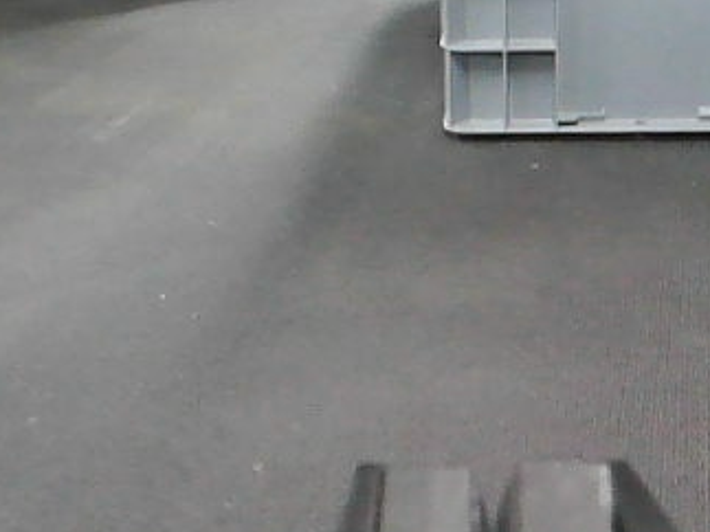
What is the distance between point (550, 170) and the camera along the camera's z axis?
759mm

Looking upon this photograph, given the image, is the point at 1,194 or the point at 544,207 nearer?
the point at 544,207

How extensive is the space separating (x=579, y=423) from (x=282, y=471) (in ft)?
0.432

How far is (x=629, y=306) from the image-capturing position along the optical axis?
0.574m

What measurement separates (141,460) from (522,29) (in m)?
0.443

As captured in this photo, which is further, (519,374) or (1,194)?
(1,194)

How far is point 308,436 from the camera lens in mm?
491

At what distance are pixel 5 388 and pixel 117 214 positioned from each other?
8.20 inches

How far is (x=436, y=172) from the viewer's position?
30.33 inches

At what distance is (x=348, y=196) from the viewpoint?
0.742 metres

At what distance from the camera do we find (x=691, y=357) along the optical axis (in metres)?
0.523

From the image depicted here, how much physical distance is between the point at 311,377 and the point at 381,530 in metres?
0.440

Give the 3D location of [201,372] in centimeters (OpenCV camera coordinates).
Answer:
(-7.4, 5.2, 54.8)

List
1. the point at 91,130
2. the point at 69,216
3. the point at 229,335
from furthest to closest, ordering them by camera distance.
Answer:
the point at 91,130, the point at 69,216, the point at 229,335

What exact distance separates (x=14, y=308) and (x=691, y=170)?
17.46 inches

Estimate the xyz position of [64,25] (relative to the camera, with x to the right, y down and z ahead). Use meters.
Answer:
(-0.299, -0.252, 1.178)

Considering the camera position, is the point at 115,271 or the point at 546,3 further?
the point at 546,3

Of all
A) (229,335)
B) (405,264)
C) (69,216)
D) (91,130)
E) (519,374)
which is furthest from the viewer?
(91,130)

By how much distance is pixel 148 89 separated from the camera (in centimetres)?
97.6

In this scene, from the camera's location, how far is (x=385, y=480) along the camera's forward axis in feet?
0.353

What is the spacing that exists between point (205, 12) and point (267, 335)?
0.713 metres

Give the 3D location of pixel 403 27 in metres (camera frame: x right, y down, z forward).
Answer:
(0.049, -0.244, 1.108)

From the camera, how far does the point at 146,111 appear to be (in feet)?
3.031
